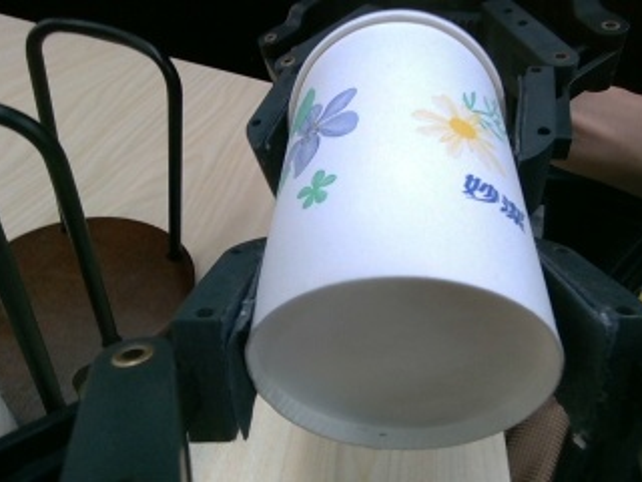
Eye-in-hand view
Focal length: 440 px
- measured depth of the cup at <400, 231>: 65 millimetres
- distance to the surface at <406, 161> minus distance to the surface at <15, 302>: -66 millimetres
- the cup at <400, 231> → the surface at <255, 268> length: 35 millimetres
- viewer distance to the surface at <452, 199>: 69 millimetres
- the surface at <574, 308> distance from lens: 73 millimetres
